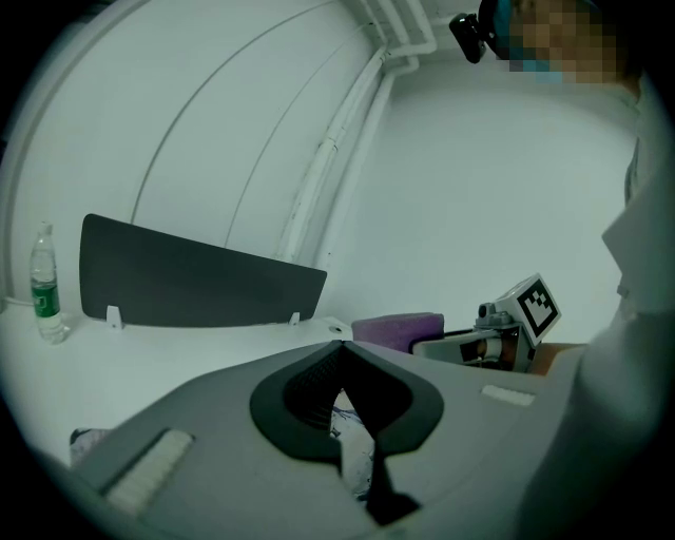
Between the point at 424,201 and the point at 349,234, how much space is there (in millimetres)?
438

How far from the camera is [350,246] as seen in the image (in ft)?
2.87

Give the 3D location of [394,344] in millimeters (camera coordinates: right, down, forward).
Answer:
(67, 96, 177)

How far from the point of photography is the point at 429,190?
2.362ft

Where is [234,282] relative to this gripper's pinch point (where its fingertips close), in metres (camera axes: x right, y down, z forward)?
(-0.313, -0.007, 0.298)

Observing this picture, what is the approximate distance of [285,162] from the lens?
0.55 metres

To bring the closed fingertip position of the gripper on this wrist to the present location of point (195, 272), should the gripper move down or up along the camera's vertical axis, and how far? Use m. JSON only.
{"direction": "up", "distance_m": 0.037}

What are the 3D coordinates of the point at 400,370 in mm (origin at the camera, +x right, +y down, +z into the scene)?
(26, 46, 60)

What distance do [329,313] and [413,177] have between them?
90.5cm

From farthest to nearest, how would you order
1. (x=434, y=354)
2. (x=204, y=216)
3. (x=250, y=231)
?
1. (x=250, y=231)
2. (x=204, y=216)
3. (x=434, y=354)

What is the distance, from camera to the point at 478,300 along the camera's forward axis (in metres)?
0.56

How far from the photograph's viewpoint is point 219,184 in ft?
1.30

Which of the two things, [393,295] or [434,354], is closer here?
[434,354]

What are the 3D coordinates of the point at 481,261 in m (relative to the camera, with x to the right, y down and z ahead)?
(0.628, -0.023, 0.570)

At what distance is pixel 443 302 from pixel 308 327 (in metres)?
0.61

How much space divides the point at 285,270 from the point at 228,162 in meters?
0.41

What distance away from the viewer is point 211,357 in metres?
0.29

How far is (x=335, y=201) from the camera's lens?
0.77 meters

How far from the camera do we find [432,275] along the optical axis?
66.9 cm

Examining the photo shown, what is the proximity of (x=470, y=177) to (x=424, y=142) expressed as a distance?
1.186ft

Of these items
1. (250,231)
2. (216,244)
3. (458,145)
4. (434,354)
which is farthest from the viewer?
(458,145)

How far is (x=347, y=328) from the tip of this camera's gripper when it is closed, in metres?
0.74

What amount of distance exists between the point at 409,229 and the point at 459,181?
0.38 meters

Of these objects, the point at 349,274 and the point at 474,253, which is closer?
the point at 474,253

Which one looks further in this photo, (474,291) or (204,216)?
(474,291)

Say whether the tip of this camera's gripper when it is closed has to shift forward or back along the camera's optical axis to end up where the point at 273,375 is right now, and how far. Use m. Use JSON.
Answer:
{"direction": "back", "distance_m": 0.055}

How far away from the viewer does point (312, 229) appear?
0.76 meters
